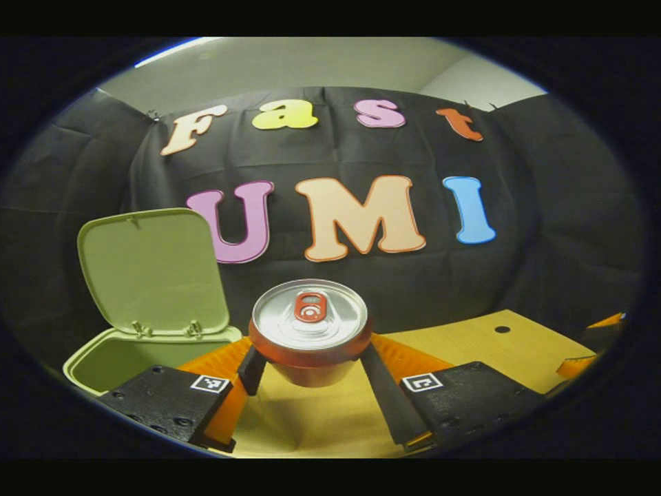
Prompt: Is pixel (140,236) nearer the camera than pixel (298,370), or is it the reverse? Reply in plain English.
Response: Pixel (298,370) is closest.

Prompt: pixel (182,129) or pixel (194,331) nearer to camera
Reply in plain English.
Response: The nearer one is pixel (194,331).

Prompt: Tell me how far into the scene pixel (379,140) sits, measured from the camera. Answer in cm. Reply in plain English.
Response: About 60.7cm from the camera.

